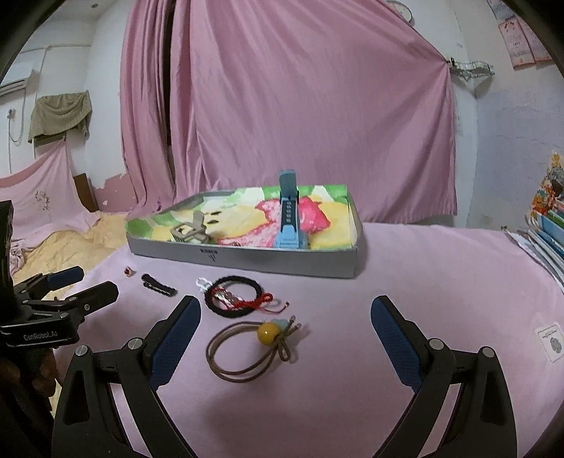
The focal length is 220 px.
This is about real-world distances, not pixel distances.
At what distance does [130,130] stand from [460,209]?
241.4 centimetres

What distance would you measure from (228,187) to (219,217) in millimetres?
670

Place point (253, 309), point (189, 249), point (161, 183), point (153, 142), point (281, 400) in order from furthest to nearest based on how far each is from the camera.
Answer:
point (161, 183) → point (153, 142) → point (189, 249) → point (253, 309) → point (281, 400)

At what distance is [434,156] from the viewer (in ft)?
2.787

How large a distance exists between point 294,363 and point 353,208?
26.1 centimetres

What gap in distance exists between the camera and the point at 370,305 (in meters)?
0.184

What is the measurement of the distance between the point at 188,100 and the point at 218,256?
1.180 meters

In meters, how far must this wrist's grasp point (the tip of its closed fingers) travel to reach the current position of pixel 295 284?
0.093

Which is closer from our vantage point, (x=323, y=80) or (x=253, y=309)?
(x=253, y=309)

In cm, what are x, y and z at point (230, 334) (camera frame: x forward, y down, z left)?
(16.3, 8.1, 4.4)

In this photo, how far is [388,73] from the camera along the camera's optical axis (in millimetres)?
740

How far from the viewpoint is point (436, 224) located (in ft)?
3.507

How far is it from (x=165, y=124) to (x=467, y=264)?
1.658 meters

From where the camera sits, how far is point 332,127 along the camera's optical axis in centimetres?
92.3

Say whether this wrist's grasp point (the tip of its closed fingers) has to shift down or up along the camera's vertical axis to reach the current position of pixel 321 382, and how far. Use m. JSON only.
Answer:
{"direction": "down", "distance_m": 0.061}

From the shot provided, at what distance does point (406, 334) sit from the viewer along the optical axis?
0.071 meters

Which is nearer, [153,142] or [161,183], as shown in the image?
[153,142]

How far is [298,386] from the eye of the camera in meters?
0.120

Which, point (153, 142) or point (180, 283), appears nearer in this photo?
point (180, 283)

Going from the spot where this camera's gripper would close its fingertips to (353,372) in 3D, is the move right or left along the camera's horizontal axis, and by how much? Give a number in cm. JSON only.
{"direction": "right", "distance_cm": 4.8}

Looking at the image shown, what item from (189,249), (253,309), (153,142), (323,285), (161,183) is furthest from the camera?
(161,183)

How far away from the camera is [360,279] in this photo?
0.221m

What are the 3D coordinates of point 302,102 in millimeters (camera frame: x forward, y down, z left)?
(902, -655, -91)

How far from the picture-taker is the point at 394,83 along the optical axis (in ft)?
2.480

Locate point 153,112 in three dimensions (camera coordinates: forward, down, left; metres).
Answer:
(1.076, -0.839, 0.872)

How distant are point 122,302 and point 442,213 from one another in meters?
1.337

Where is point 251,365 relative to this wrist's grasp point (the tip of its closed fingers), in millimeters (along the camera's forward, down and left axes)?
(-1, 51, 23)
